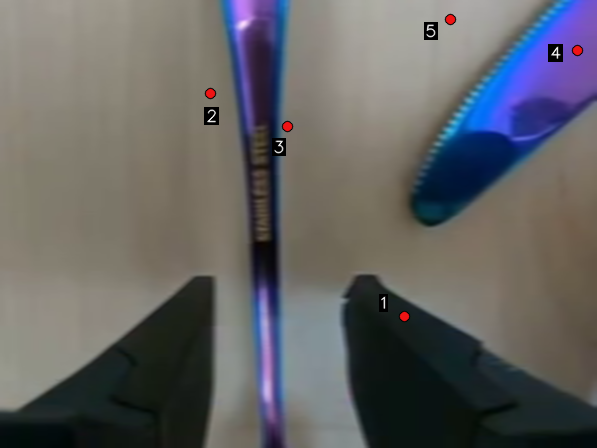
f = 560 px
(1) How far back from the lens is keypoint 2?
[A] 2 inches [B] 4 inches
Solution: [B] 4 inches
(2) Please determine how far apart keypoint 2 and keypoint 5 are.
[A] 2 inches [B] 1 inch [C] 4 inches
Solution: [A] 2 inches
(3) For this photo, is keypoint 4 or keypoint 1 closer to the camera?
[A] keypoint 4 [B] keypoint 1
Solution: [B] keypoint 1
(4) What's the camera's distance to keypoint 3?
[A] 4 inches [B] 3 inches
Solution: [A] 4 inches
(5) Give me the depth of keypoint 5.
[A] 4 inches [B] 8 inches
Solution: [A] 4 inches
